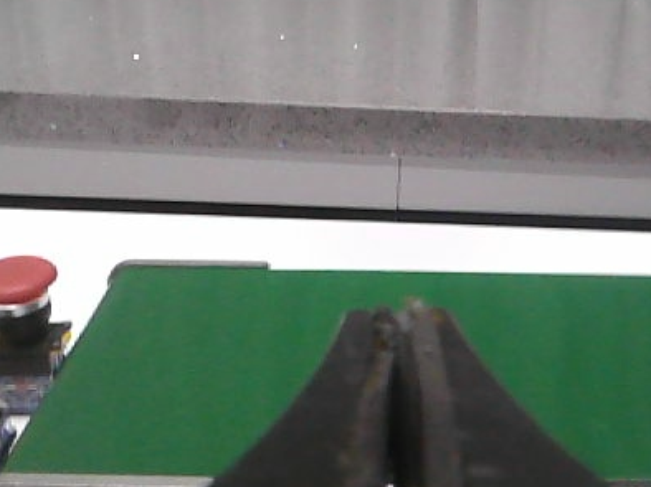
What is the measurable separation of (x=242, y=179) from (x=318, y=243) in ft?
0.270

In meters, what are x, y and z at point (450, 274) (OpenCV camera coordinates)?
(0.065, 0.016, 0.419)

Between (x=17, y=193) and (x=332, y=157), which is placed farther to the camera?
(x=17, y=193)

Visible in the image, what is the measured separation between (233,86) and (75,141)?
123 mm

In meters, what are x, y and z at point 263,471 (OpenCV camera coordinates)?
(-0.005, 0.021, 0.077)

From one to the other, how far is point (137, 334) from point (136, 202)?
290 mm

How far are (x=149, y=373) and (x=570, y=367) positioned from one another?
0.177 m

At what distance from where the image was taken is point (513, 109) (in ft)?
1.901

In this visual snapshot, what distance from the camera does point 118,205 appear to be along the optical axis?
646 millimetres

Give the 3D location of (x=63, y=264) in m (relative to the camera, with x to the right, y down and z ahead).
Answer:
(-0.174, 0.013, 0.565)

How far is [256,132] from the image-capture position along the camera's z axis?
601 mm

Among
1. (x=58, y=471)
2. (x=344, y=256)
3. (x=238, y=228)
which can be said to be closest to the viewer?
(x=58, y=471)

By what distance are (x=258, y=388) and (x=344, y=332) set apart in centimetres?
22.9

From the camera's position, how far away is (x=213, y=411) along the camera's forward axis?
0.323 m

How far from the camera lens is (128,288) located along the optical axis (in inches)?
16.00

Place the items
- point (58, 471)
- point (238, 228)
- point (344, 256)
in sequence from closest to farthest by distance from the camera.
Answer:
point (58, 471) → point (344, 256) → point (238, 228)

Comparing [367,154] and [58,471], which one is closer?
[58,471]

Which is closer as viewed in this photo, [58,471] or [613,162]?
[58,471]

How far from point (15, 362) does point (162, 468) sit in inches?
6.06

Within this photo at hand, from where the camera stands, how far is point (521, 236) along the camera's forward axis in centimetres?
60.7

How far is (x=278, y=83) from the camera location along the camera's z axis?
0.627m

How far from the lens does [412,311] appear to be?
11.8 cm

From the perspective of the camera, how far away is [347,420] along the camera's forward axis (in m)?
0.087
